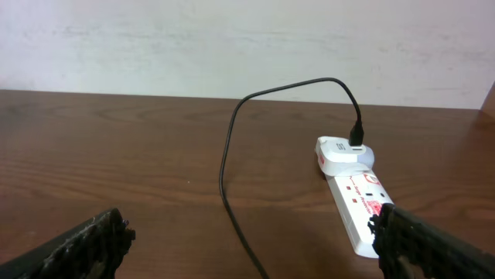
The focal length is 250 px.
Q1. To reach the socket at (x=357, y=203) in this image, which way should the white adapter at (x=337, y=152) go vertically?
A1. Down.

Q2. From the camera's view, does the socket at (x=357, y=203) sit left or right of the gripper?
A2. Right.

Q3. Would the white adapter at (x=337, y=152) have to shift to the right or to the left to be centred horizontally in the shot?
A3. Left.

